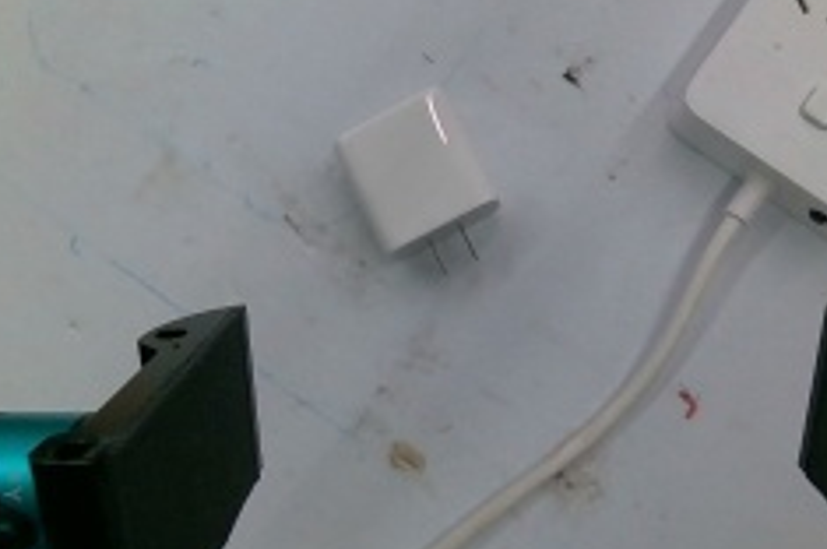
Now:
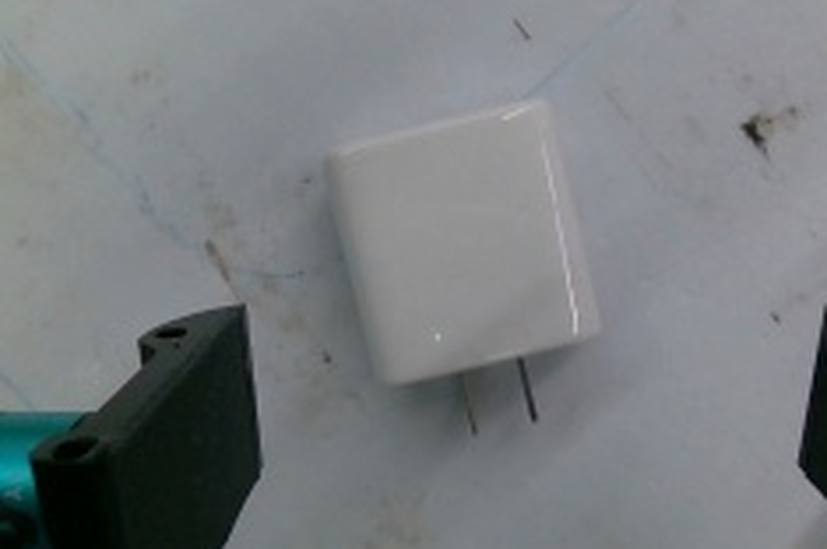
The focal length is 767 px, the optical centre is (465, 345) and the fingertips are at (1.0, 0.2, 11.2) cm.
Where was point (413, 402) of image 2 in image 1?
[412, 273]
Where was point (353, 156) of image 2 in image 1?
[347, 141]
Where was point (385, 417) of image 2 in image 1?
[400, 287]
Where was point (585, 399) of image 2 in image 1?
[511, 250]
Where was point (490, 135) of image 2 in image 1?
[415, 110]
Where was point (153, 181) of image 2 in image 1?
[249, 190]
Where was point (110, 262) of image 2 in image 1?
[235, 240]
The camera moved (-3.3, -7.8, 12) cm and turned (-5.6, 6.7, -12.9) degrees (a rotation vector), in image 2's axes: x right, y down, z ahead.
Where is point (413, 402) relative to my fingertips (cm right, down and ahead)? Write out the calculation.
In image 1: (412, 273)
Lens distortion: small
With the camera's turn undone = (412, 273) rotated by (5.6, -6.7, 12.9) degrees = (347, 175)
Parallax in y = 175 − 402 = -227 px
Pixels from centre = 175 − 345 = -170 px
Depth = (focal length × move down − pixels from centre × move ahead) / parallax = (767 × (-7.8) − (-170) × 12) / (-227) = (-5982.6 − (-2040)) / (-227) = -3942.6 / (-227) = 17.4 cm
Right of the camera = (x − centre x) × depth / focal length = (413 − 465) × 17.4 / 767 = -1.2 cm
Down from the camera = (y − centre y) × depth / focal length = (402 − 345) × 17.4 / 767 = 1.3 cm
Offset = (right, down, depth) − fingertips = (-1.2, 1.3, 17.4) − (1.0, 0.2, 11.2) = (-2.2, 1.1, 6.2) cm
Would closing now pinch that exact spot? no
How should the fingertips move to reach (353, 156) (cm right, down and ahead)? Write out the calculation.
In image 1: (347, 141)
Lens distortion: small
With the camera's turn undone = (347, 141) rotated by (5.6, -6.7, 12.9) degrees = (309, 20)
Parallax in y = 20 − 156 = -136 px
Pixels from centre = 20 − 345 = -325 px
Depth = (focal length × move down − pixels from centre × move ahead) / parallax = (767 × (-7.8) − (-325) × 12) / (-136) = (-5982.6 − (-3900)) / (-136) = -2082.6 / (-136) = 15.3 cm
Right of the camera = (x − centre x) × depth / focal length = (353 − 465) × 15.3 / 767 = -2.2 cm
Down from the camera = (y − centre y) × depth / focal length = (156 − 345) × 15.3 / 767 = -3.8 cm
Offset = (right, down, depth) − fingertips = (-2.2, -3.8, 15.3) − (1.0, 0.2, 11.2) = (-3.2, -4.0, 4.1) cm
Would closing now pinch that exact spot? no
